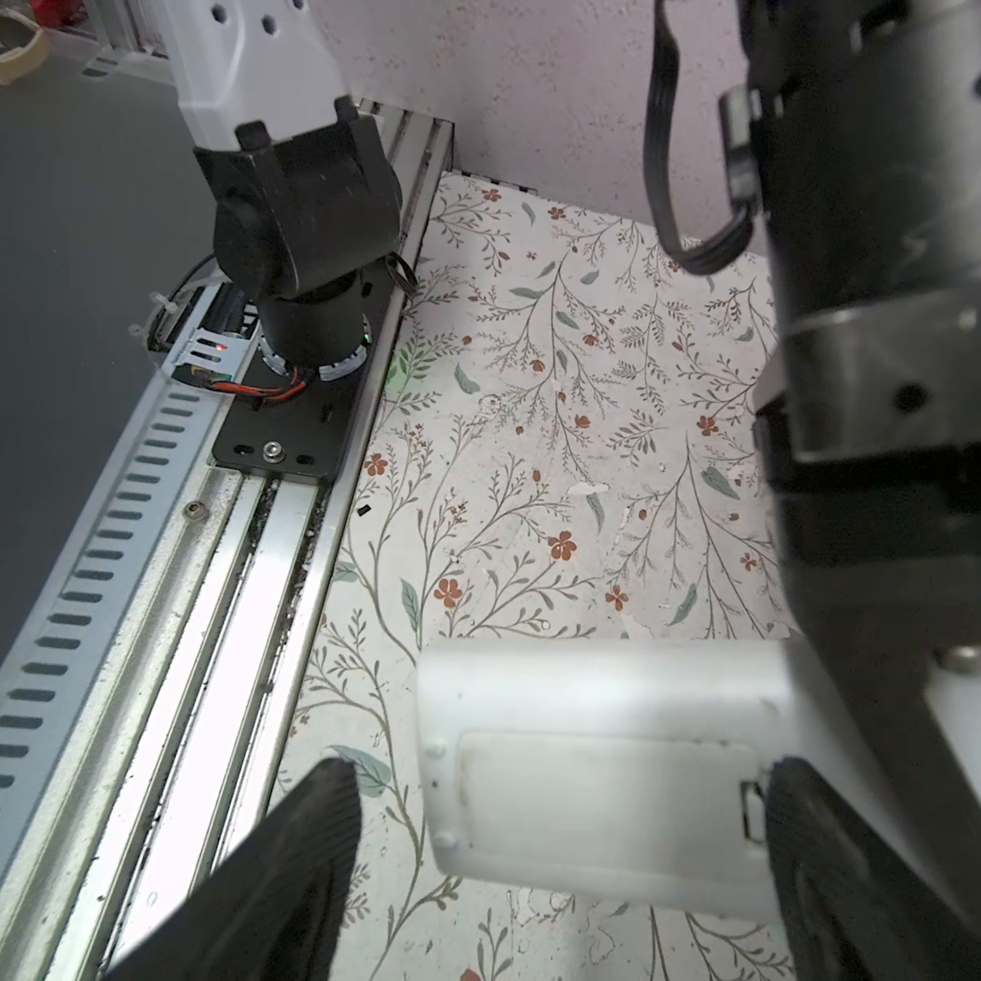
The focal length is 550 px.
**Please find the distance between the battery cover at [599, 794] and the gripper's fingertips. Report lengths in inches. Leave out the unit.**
0.6

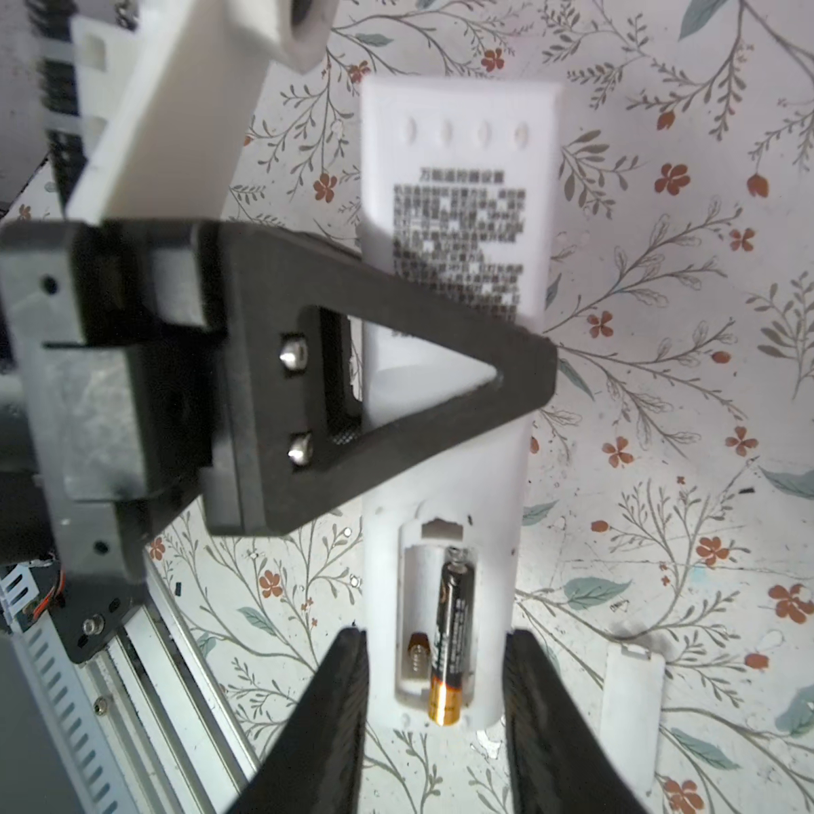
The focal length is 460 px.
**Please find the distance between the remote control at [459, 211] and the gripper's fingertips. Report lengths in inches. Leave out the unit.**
3.7

